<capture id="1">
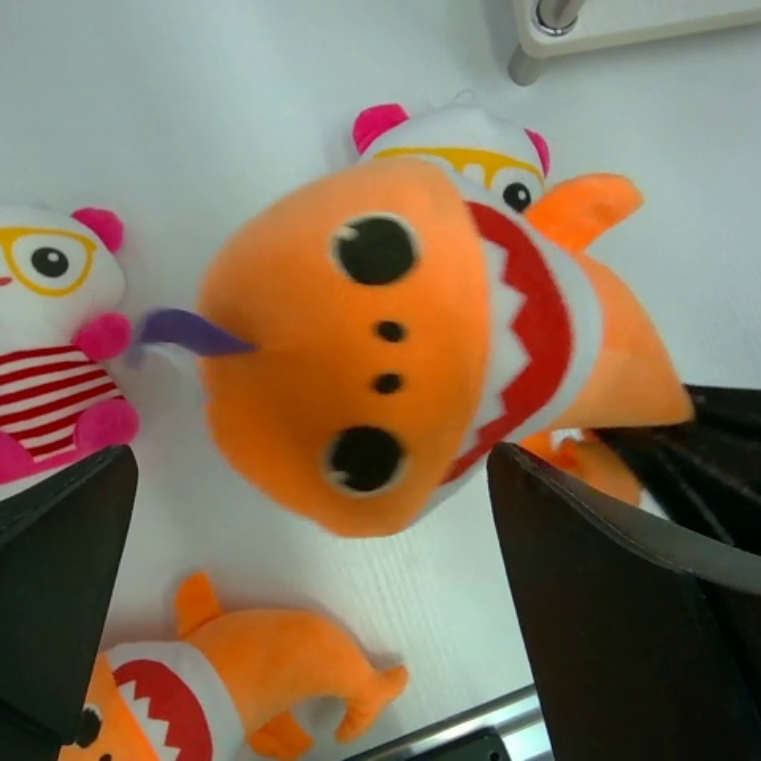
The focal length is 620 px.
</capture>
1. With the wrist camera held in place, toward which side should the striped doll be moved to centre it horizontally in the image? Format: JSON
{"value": "right"}
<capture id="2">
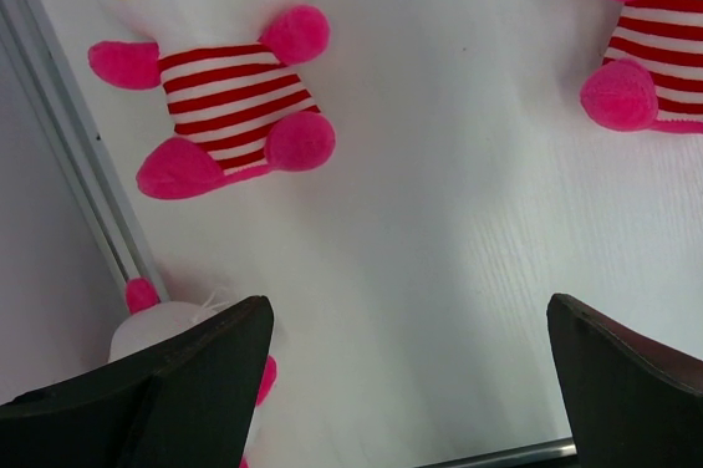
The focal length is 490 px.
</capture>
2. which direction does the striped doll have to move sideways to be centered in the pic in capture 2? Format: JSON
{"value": "right"}
